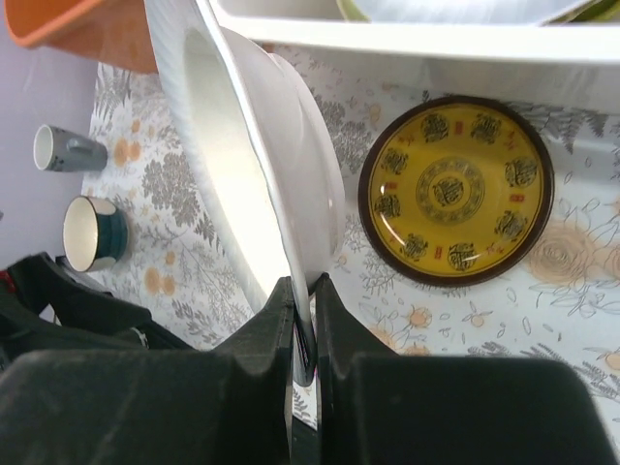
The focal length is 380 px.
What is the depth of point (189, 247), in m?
0.509
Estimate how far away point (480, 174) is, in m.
0.298
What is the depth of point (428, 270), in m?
0.314
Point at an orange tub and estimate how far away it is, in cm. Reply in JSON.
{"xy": [107, 31], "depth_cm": 38.4}
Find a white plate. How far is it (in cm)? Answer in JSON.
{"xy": [257, 144], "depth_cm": 10.7}
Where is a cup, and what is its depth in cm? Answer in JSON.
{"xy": [61, 150], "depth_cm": 56.6}
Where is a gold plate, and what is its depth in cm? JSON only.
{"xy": [455, 194], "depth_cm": 30.8}
